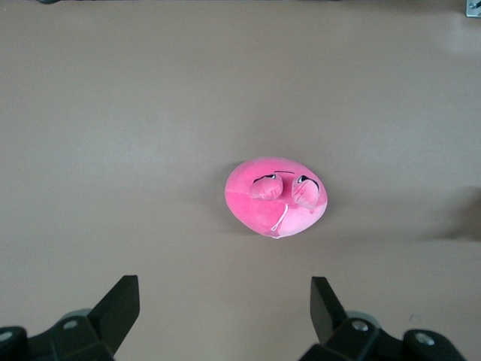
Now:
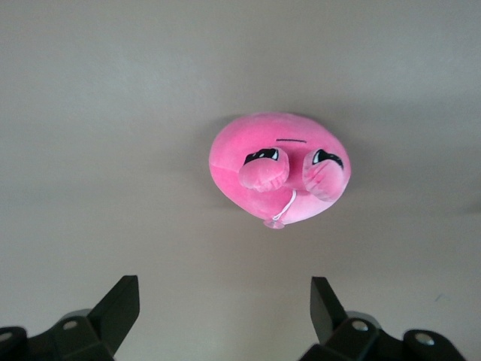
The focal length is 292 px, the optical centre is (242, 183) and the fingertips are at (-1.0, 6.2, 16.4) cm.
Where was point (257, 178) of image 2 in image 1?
[262, 188]
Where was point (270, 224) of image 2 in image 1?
[270, 235]
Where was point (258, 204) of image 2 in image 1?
[261, 218]
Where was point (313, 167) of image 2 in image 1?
[298, 184]
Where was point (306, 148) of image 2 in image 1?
[294, 177]
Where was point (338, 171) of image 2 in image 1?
[315, 187]
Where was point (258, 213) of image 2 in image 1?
[260, 227]
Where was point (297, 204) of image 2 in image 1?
[288, 216]
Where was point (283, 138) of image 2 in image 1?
[279, 170]
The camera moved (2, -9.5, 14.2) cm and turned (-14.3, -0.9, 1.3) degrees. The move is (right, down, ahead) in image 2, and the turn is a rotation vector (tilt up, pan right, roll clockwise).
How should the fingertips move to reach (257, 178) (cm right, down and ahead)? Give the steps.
Same point in image 1: (262, 188)
Lens distortion: small
Without the rotation = (262, 188) rotated by (14.3, 0.9, -1.3) degrees = (267, 113)
Shift in y = 113 - 178 = -65 px
Pixels from centre = 113 - 183 = -70 px
Depth = (focal length * move down - pixels from centre * move ahead) / shift = (292 * (-9.5) - (-70) * 14.2) / (-65) = (-2774 - (-994)) / (-65) = -1780 / (-65) = 27.4 cm
Right of the camera = (x - centre x) * depth / focal length = (257 - 242) * 27.4 / 292 = 1.4 cm
Down from the camera = (y - centre y) * depth / focal length = (178 - 183) * 27.4 / 292 = -0.5 cm
Offset = (right, down, depth) - fingertips = (1.4, -0.5, 27.4) - (-1.0, 6.2, 16.4) = (2.4, -6.7, 11.0) cm
Between the fingers? no
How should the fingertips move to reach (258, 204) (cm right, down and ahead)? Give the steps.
Same point in image 1: (261, 218)
Lens distortion: small
Without the rotation = (261, 218) rotated by (14.3, 0.9, -1.3) degrees = (266, 144)
Shift in y = 144 - 204 = -60 px
Pixels from centre = 144 - 183 = -39 px
Depth = (focal length * move down - pixels from centre * move ahead) / shift = (292 * (-9.5) - (-39) * 14.2) / (-60) = (-2774 - (-553.8)) / (-60) = -2220.2 / (-60) = 37.0 cm
Right of the camera = (x - centre x) * depth / focal length = (258 - 242) * 37.0 / 292 = 2.0 cm
Down from the camera = (y - centre y) * depth / focal length = (204 - 183) * 37.0 / 292 = 2.7 cm
Offset = (right, down, depth) - fingertips = (2.0, 2.7, 37.0) - (-1.0, 6.2, 16.4) = (3.0, -3.5, 20.6) cm
Between the fingers? no
